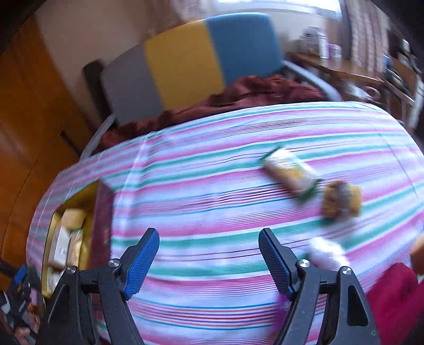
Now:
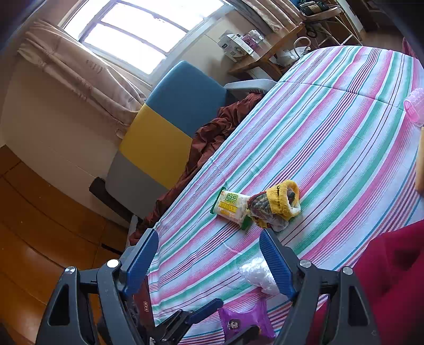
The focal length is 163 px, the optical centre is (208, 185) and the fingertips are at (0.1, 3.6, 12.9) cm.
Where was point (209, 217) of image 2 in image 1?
[248, 164]
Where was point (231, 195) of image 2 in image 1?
[296, 161]
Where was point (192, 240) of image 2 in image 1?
[215, 177]
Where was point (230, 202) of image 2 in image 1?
[294, 167]
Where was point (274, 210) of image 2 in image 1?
[353, 203]
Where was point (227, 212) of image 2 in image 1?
[288, 174]
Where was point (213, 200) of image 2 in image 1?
[258, 149]
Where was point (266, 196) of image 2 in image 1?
[349, 187]
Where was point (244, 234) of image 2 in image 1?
[297, 205]
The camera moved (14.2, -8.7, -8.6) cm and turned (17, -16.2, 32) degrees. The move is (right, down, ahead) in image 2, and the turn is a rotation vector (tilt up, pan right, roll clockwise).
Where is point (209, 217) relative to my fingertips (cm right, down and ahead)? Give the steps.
In image 1: (248, 164)
Lens distortion: small
Corrected for the turn = (248, 164) rotated by (-17, 16.2, -32) degrees = (293, 177)
Shift in x = 293 − 209 = 84 px
Pixels from centre = 293 − 208 = 85 px
Depth = (focal length × move right − pixels from centre × move ahead) ÷ shift = (163 × 14.2 − 85 × (-8.6)) ÷ 84 = (2314.6 − (-731)) ÷ 84 = 3045.6 ÷ 84 = 36.3 cm
Right of the camera = (x − centre x) × depth ÷ focal length = (209 − 208) × 36.3 ÷ 163 = 0.2 cm
Down from the camera = (y − centre y) × depth ÷ focal length = (217 − 185) × 36.3 ÷ 163 = 7.1 cm
From the fingertips = (right, down, depth) − fingertips = (0.2, 7.1, 36.3) − (0.1, 3.6, 12.9) = (0.1, 3.5, 23.4) cm
Between the fingers? no
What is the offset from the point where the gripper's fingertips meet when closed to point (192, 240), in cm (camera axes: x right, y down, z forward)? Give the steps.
In image 1: (215, 177)
Lens distortion: small
Corrected for the turn = (215, 177) rotated by (-17, 16.2, -32) degrees = (270, 209)
Shift in x = 270 − 192 = 78 px
Pixels from centre = 270 − 208 = 62 px
Depth = (focal length × move right − pixels from centre × move ahead) ÷ shift = (163 × 14.2 − 62 × (-8.6)) ÷ 78 = (2314.6 − (-533.2)) ÷ 78 = 2847.8 ÷ 78 = 36.5 cm
Right of the camera ≈ -3.7 cm
Down from the camera ≈ 12.9 cm
From the fingertips = (right, down, depth) − fingertips = (-3.7, 12.9, 36.5) − (0.1, 3.6, 12.9) = (-3.8, 9.3, 23.6) cm
Between the fingers? no
